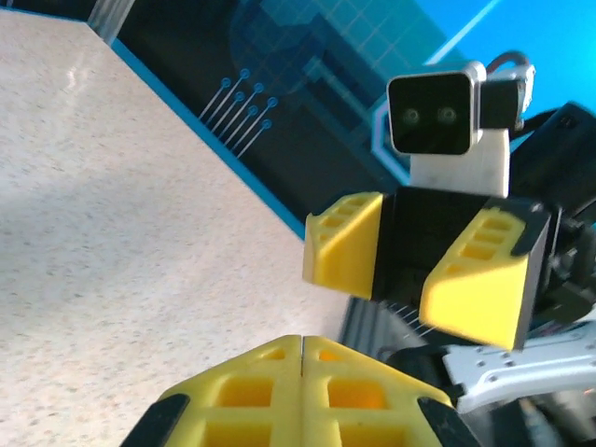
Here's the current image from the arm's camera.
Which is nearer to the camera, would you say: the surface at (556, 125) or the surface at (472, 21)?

surface at (556, 125)

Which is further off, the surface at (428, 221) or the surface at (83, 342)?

surface at (83, 342)

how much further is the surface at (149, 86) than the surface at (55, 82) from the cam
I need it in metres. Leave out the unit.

0.182

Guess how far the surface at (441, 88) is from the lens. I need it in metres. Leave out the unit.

0.171

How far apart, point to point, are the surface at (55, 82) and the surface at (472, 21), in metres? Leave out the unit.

0.621

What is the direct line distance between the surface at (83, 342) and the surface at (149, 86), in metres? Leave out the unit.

0.527

